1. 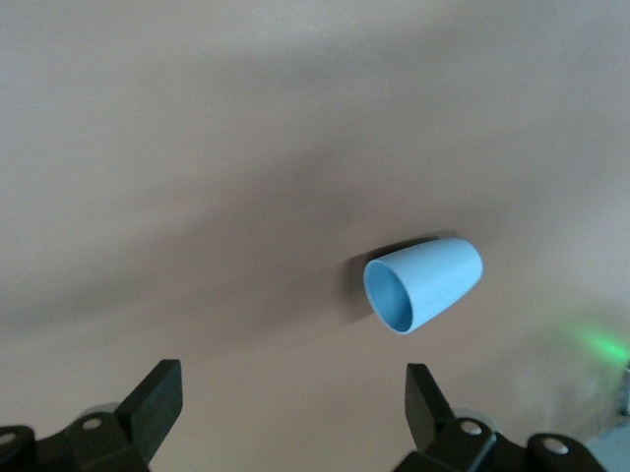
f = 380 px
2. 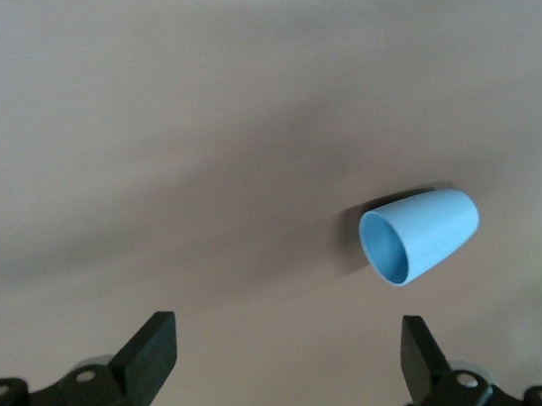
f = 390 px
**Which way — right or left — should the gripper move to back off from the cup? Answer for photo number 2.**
Left

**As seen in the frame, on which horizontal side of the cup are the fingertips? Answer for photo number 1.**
Left

